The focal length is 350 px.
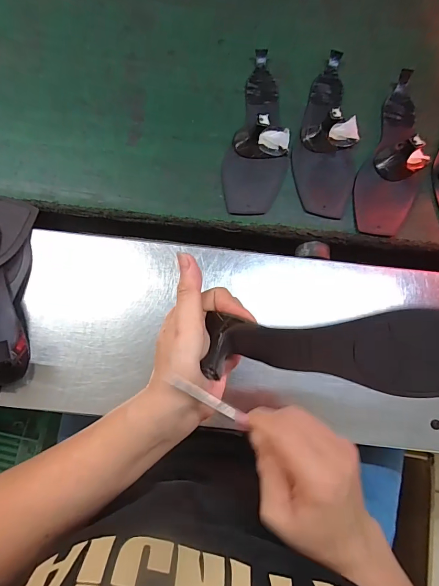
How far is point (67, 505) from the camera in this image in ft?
0.822

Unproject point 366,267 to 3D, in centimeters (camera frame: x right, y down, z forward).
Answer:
(17.2, -3.0, 40.3)

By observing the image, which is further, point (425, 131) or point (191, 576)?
point (425, 131)

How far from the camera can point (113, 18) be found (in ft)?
1.630

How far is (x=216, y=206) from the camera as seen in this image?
0.432 metres

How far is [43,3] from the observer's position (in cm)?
49.5

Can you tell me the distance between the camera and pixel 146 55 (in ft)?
1.593

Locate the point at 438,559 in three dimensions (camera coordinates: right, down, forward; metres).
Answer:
(0.718, 0.872, 1.132)

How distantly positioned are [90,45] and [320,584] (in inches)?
25.14

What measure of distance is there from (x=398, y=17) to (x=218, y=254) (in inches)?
18.30

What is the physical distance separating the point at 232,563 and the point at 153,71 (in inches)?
21.62

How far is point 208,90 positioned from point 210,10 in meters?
0.139

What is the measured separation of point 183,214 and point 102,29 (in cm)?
30.9

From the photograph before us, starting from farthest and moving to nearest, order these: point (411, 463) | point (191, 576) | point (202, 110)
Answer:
point (411, 463)
point (202, 110)
point (191, 576)

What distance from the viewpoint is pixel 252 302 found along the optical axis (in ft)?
1.198

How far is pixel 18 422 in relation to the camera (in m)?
0.553

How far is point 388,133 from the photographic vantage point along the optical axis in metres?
0.459

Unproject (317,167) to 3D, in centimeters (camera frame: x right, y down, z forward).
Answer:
(12.7, -16.2, 44.7)

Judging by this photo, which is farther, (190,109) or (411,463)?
(411,463)

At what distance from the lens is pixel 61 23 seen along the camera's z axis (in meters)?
0.489

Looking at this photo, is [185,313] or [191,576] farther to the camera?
[185,313]

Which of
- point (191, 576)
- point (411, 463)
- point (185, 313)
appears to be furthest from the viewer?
point (411, 463)

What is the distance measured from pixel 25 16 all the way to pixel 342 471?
675 millimetres
